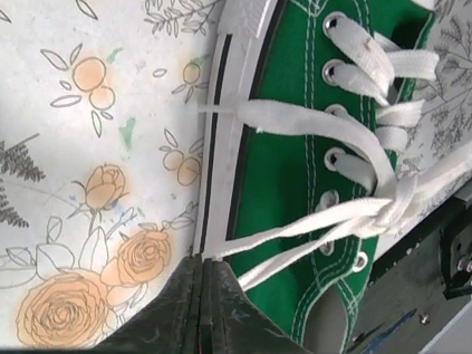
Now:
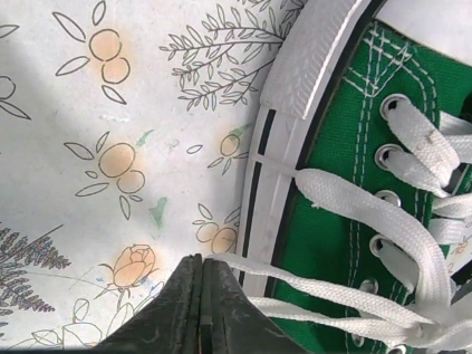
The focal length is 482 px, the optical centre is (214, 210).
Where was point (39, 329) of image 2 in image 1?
[13, 246]
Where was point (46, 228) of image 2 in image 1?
[22, 135]
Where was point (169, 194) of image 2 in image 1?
[137, 116]
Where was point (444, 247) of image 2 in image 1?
[392, 153]
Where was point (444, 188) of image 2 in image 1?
[385, 97]
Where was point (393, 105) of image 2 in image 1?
[333, 23]
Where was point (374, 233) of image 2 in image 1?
[327, 147]
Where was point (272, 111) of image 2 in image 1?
[229, 35]
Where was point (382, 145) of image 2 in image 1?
[327, 62]
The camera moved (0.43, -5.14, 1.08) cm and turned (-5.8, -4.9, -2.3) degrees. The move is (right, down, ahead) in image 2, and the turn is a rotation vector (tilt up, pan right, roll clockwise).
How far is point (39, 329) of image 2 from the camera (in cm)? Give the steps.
Same point in image 1: (13, 246)
Lens distortion: small
With the camera's turn undone = (13, 246) rotated by (5.8, 4.9, 2.3) degrees = (60, 190)
Disparity in y = 190 - 329 = -139 px
Pixels from centre = 190 - 210 = -20 px
Depth = (focal length × move down - pixels from centre × move ahead) / disparity = (482 × (-5.14) - (-20) × 1.08) / (-139) = (-2477.48 - (-21.6)) / (-139) = -2455.88 / (-139) = 17.7 cm
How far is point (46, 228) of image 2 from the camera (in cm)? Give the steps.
Same point in image 1: (22, 135)
Lens distortion: small
With the camera's turn undone = (22, 135) rotated by (5.8, 4.9, 2.3) degrees = (69, 80)
Disparity in y = 80 - 228 = -148 px
Pixels from centre = 80 - 210 = -130 px
Depth = (focal length × move down - pixels from centre × move ahead) / disparity = (482 × (-5.14) - (-130) × 1.08) / (-148) = (-2477.48 - (-140.4)) / (-148) = -2337.08 / (-148) = 15.8 cm
